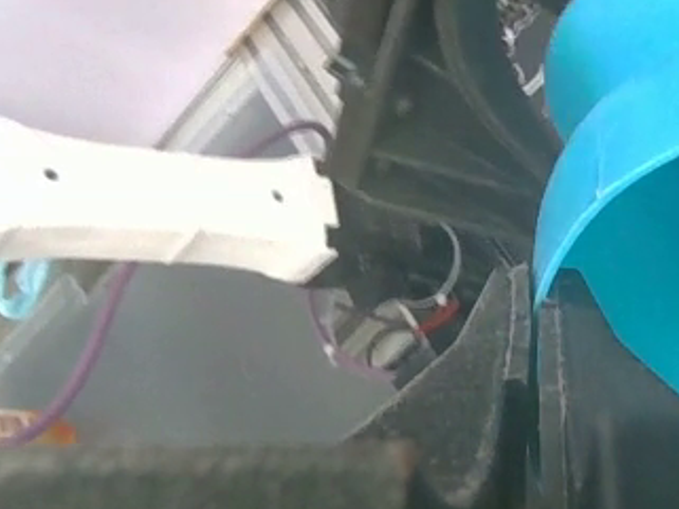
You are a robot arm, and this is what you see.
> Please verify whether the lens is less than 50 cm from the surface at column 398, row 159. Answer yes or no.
Yes.
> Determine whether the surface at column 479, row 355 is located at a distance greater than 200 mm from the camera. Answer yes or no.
No.
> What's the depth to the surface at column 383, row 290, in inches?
Approximately 23.9 in.
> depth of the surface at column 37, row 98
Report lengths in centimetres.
Approximately 83.1 cm.
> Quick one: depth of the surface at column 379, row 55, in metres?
Approximately 0.225 m.
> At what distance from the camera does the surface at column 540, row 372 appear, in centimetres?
Approximately 9.8 cm.
